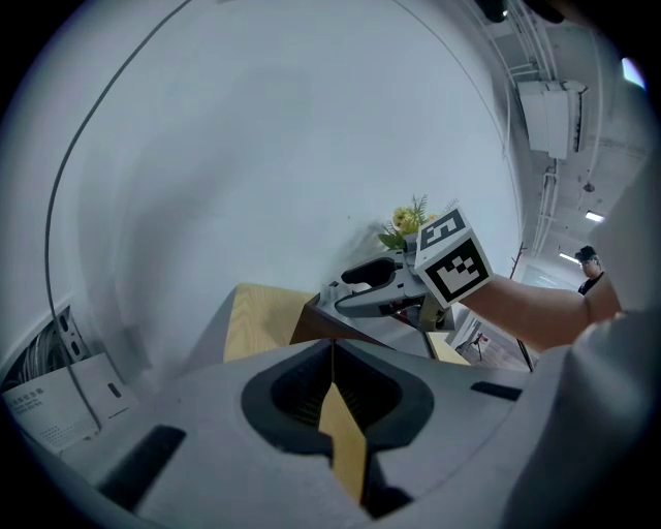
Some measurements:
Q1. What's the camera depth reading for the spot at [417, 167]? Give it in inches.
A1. 16.3

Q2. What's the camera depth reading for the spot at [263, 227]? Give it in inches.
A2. 12.5

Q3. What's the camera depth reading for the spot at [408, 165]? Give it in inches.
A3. 15.7

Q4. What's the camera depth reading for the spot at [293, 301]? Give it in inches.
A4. 13.9

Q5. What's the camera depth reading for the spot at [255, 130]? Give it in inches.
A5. 9.4

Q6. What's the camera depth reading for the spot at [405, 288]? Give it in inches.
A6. 6.7

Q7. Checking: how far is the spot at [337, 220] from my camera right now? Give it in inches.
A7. 14.9

